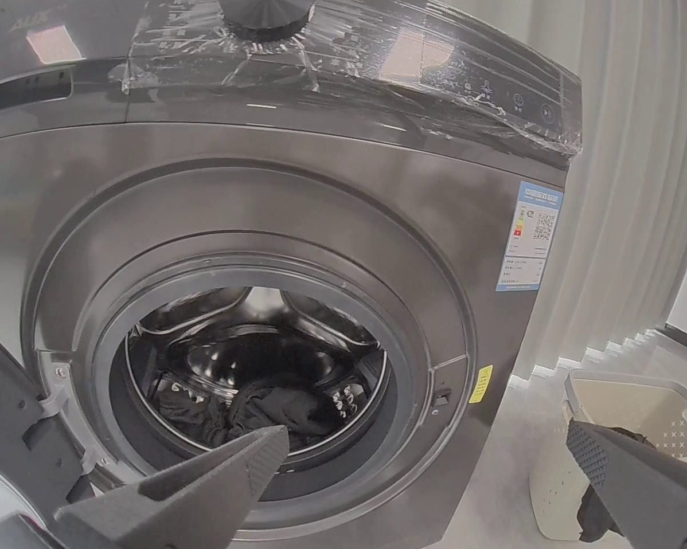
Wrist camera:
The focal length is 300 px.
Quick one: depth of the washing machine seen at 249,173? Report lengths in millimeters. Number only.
194
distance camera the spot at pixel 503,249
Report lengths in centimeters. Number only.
24.8
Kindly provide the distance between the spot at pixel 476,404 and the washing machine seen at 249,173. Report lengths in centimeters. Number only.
33.6
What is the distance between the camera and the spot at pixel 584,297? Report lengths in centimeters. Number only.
97.1
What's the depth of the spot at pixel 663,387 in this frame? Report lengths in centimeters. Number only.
43.2
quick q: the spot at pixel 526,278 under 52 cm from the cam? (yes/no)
Yes
